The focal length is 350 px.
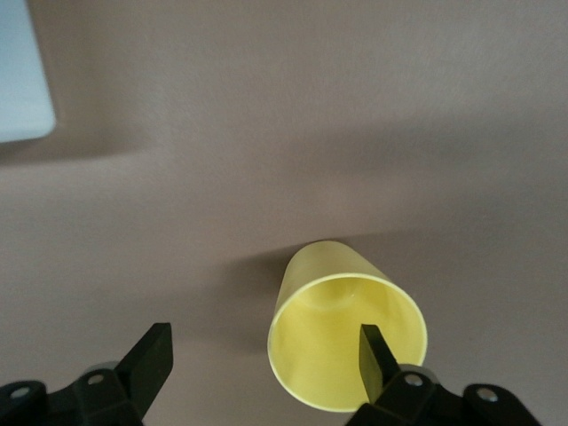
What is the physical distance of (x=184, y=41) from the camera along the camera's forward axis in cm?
20.4

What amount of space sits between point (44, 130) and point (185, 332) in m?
0.161

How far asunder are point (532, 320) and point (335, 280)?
0.153 m

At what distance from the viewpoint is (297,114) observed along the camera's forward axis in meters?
0.215

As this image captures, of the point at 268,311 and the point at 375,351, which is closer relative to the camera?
the point at 375,351

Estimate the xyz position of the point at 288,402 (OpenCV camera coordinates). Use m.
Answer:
(0.002, 0.144, 0.265)

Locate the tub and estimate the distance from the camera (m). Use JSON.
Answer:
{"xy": [23, 80], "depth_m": 0.206}

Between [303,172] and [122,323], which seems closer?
[303,172]

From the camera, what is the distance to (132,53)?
20.4 centimetres

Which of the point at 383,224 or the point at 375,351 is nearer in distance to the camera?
the point at 375,351

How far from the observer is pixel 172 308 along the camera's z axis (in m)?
0.243

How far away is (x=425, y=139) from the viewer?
221 millimetres

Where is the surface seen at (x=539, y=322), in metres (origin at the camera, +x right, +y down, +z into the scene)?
(0.188, 0.079, 0.254)

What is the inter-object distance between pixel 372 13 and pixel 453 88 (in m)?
0.068

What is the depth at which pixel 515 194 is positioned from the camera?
0.231m

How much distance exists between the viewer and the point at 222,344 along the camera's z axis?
251 millimetres

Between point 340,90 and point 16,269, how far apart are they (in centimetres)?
24.7

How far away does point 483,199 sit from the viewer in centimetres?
23.1
